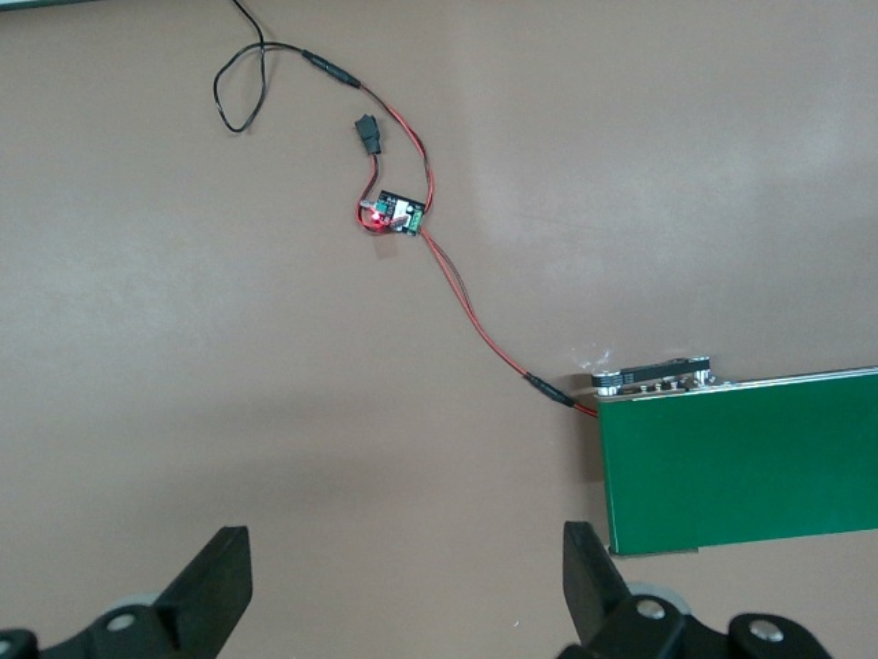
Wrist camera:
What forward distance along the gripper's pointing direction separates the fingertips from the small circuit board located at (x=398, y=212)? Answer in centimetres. 40.0
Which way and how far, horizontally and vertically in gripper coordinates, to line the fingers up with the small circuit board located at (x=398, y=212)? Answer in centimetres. left by 3.7, up by 15.5
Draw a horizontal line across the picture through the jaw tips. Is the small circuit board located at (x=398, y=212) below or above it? above
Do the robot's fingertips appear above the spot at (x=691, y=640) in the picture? yes
